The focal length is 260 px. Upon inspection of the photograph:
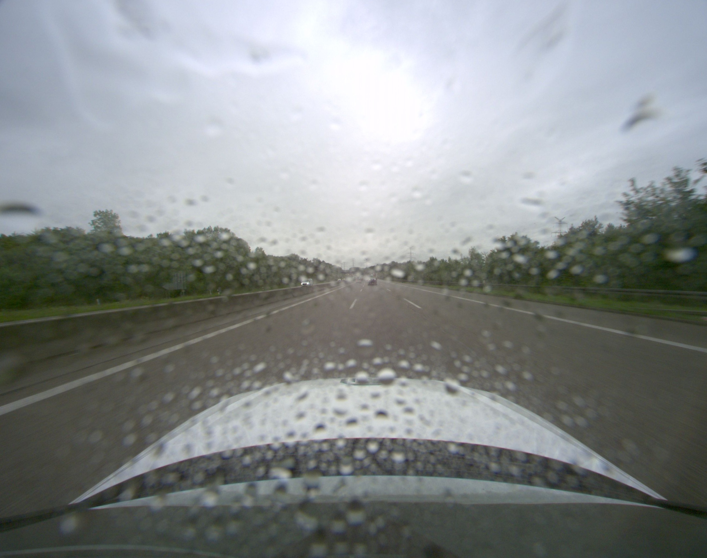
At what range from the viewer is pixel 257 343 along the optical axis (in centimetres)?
635

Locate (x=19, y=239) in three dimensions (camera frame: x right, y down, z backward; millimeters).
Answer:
(-65337, -7247, -51046)

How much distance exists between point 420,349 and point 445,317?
182 inches

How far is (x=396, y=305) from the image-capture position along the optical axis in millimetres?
14591

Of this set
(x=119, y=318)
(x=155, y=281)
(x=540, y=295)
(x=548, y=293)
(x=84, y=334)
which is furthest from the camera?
(x=155, y=281)

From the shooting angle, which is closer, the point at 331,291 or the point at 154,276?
the point at 331,291

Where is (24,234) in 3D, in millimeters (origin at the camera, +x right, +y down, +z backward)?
(-64754, -8236, -51245)

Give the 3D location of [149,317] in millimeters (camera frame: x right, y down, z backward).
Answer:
(-6447, 1229, -8150)

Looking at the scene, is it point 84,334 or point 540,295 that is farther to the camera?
point 540,295

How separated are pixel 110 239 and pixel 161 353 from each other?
64.9 metres

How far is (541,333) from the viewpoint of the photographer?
6830 millimetres

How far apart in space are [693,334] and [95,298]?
58.8m

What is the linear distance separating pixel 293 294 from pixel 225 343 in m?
16.9

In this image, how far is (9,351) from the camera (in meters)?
4.96

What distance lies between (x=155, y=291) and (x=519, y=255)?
5458 cm

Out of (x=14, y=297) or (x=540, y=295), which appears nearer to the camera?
(x=540, y=295)

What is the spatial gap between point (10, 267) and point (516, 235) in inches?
2789

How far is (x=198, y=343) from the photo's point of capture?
254 inches

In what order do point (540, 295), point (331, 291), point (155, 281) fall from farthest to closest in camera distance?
1. point (155, 281)
2. point (331, 291)
3. point (540, 295)

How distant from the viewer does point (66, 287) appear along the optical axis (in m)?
38.0

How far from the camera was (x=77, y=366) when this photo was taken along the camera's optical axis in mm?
4844

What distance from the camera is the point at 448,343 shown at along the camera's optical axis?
6054mm

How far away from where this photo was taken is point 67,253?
44018 mm
